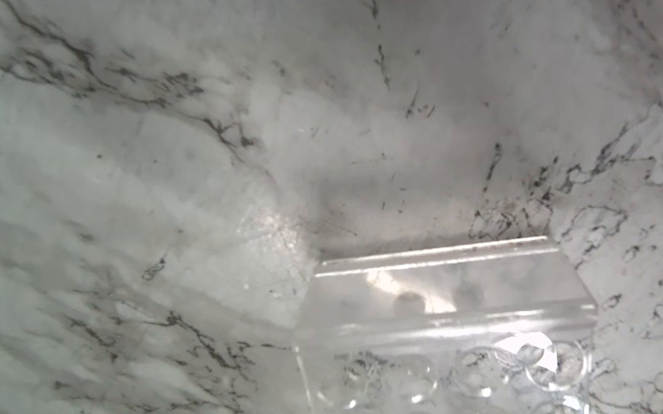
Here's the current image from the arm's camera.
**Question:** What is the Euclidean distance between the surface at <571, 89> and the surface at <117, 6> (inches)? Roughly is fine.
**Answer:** Around 5 inches

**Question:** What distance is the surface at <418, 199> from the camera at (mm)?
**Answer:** Around 127 millimeters

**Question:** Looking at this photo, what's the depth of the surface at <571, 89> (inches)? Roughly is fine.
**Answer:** Around 4 inches

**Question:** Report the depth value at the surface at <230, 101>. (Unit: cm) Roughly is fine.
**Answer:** Around 13 centimeters

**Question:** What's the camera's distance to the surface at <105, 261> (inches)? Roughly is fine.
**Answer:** Around 6 inches

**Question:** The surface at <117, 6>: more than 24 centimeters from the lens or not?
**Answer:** No

